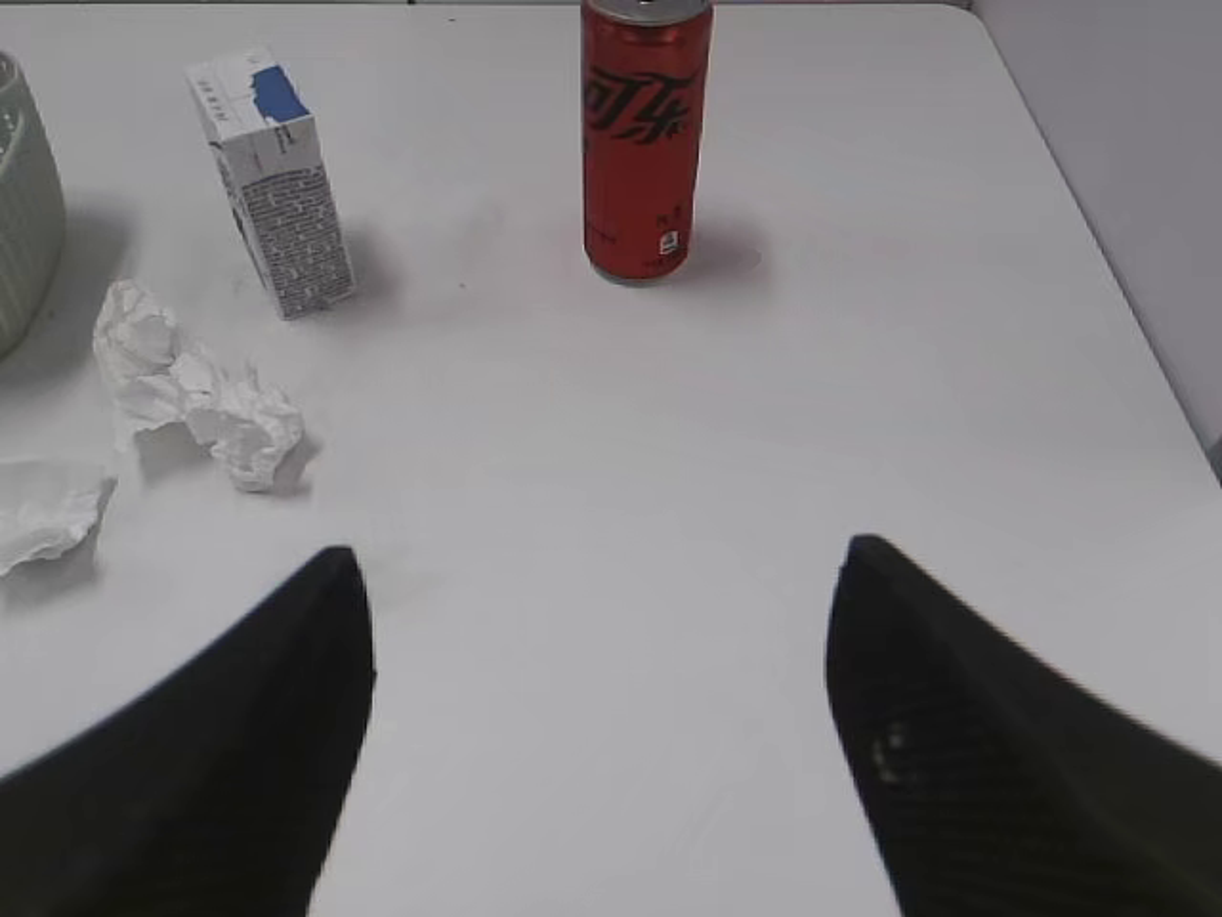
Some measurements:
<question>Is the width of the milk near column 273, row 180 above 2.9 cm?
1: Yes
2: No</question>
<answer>1: Yes</answer>
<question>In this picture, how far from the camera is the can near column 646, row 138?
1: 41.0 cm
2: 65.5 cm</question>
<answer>1: 41.0 cm</answer>
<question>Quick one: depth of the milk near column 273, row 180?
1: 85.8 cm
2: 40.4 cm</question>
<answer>2: 40.4 cm</answer>
